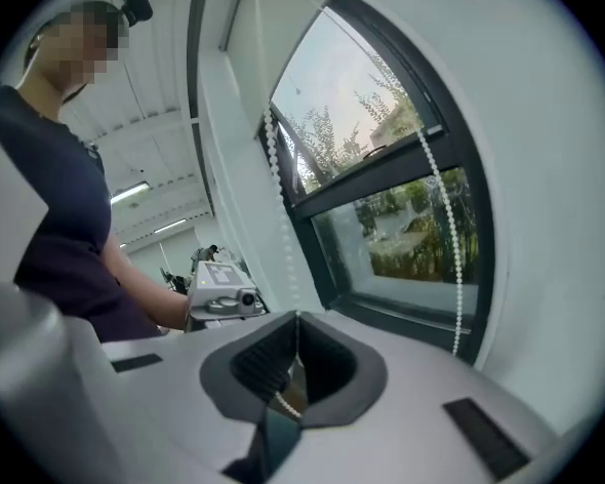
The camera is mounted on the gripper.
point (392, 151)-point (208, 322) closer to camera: point (208, 322)
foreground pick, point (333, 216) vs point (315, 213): point (315, 213)
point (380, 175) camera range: 0.379m
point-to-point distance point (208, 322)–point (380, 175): 0.482m
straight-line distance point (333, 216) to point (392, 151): 0.632m
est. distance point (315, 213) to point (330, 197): 0.145m
